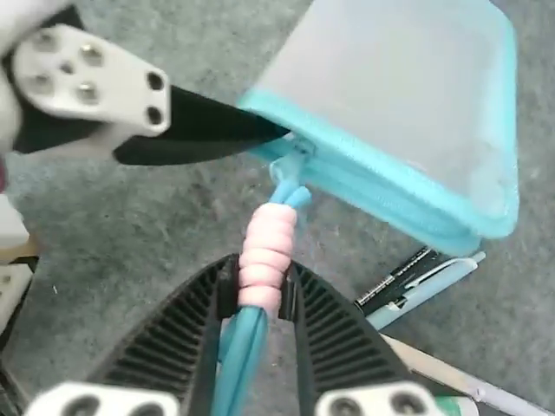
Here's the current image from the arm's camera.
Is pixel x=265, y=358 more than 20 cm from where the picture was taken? Yes
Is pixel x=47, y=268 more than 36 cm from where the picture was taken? No
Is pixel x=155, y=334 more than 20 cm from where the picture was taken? No
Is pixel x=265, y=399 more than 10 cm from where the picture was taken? Yes
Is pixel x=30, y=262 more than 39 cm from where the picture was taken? No
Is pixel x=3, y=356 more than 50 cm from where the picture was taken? No
